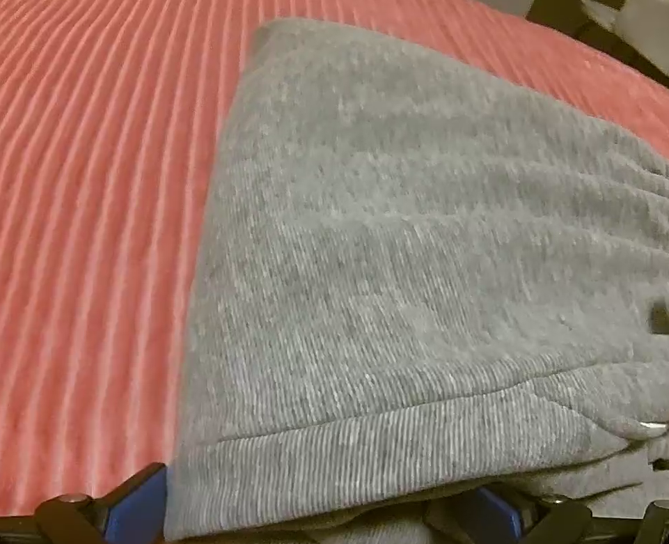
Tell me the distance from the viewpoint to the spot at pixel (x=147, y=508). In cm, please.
Approx. 11.0 cm
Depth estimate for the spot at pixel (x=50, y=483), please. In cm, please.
Approx. 14.1 cm
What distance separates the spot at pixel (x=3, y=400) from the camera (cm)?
Approx. 15.4 cm
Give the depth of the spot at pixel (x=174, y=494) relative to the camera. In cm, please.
Approx. 11.9 cm
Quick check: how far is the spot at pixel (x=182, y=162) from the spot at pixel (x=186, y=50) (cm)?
Approx. 12.5 cm
